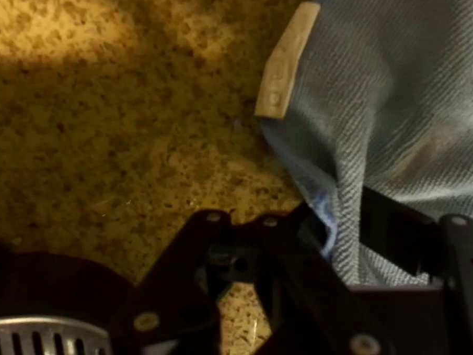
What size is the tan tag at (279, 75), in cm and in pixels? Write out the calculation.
Actual size: about 4.8 cm
Edges: (266, 117), (304, 2)
Size in pixels = sqrt((304 - 266)^2 + (117 - 2)^2) = 121 px
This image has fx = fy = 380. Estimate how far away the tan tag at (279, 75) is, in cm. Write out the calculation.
Depth = focal length * actual size / size in pixels = 380 * 4.8 / 121 = 15.1 cm
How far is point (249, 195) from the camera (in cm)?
16.6
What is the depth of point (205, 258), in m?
0.11
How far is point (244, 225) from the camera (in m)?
0.13
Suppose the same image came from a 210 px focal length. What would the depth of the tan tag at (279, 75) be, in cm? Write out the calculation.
Depth = focal length * actual size / size in pixels = 210 * 4.8 / 121 = 8.3 cm
